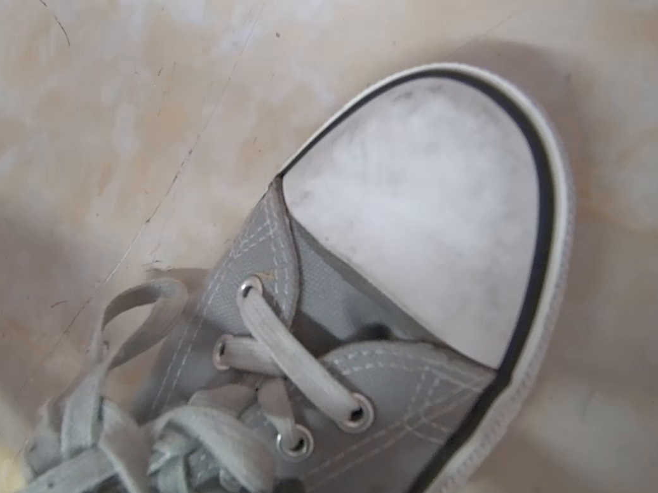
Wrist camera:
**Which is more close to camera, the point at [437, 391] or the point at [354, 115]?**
the point at [437, 391]

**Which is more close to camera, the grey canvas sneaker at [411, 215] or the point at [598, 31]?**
the grey canvas sneaker at [411, 215]

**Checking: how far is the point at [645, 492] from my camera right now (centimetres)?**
11.9 centimeters

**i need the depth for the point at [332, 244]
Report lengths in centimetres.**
11.6 centimeters

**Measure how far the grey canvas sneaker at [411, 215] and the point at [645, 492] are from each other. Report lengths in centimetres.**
8.9 centimeters

